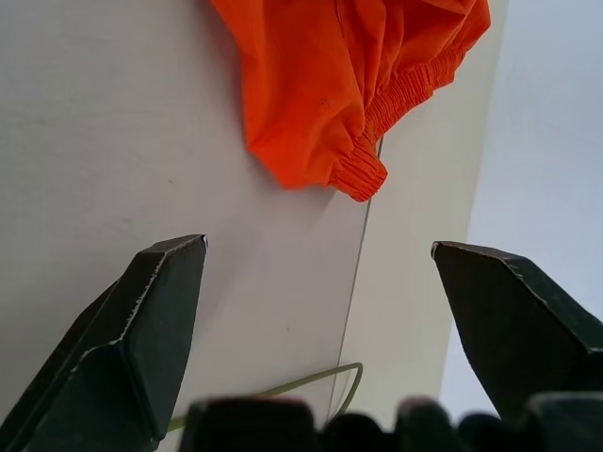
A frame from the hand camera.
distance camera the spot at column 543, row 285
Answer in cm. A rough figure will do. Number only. 7
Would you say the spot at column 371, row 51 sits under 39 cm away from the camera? Yes.
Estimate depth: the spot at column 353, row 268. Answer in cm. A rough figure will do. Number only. 30
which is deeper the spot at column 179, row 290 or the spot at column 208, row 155 spot at column 208, row 155
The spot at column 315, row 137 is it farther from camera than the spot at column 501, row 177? No.
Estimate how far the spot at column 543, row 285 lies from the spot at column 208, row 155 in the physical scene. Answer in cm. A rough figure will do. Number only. 13
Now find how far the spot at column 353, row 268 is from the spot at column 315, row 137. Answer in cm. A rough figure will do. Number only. 16
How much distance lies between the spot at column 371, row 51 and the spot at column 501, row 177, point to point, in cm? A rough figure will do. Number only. 49
